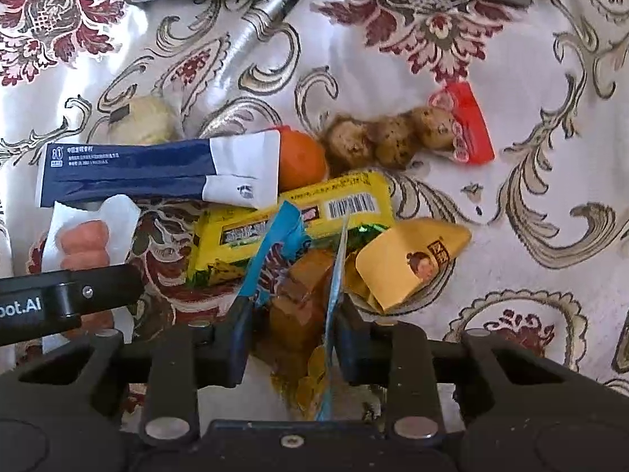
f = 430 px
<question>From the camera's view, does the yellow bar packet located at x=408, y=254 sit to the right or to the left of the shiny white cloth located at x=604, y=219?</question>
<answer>left</answer>
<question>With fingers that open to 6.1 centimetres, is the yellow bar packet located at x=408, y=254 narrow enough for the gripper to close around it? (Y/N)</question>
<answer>Y</answer>
